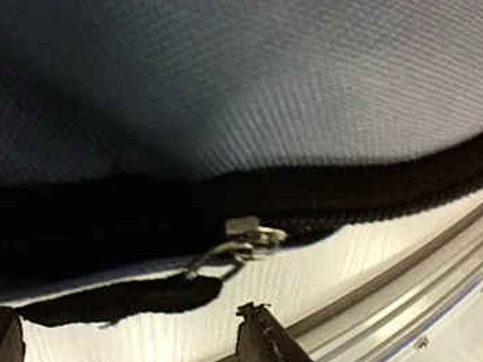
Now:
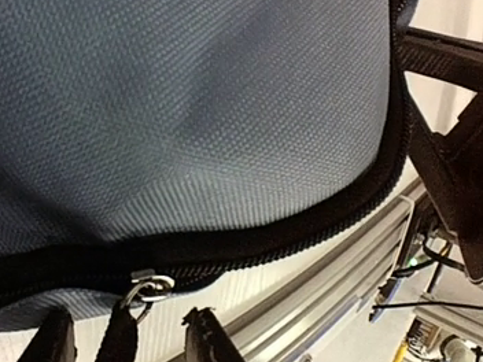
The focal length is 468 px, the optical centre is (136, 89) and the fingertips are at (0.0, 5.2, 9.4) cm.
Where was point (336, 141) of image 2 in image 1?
out of view
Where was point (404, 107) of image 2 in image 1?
out of view
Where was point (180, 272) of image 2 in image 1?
[295, 222]
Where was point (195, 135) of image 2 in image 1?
[324, 5]
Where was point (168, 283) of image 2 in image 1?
[276, 236]
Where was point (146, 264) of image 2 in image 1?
[248, 210]
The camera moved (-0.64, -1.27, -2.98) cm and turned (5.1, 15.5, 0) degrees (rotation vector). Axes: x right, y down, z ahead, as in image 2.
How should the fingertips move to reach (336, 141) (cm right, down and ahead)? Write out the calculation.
Match in image 1: out of view, so can't triangulate
Depth by eye ~ 10.9 cm
Right of the camera ~ 5.0 cm
Down from the camera ~ 1.3 cm
From the fingertips = (right, down, depth) - fingertips = (5.0, 1.3, 10.9) - (0.0, 5.2, 9.4) = (5.0, -3.9, 1.5) cm
Between the fingers? no
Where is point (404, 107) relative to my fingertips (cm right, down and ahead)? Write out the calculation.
Match in image 1: out of view, so can't triangulate
Depth by eye ~ 12.7 cm
Right of the camera ~ 8.2 cm
Down from the camera ~ 0.6 cm
From the fingertips = (right, down, depth) - fingertips = (8.2, 0.6, 12.7) - (0.0, 5.2, 9.4) = (8.2, -4.6, 3.3) cm
Between the fingers? no
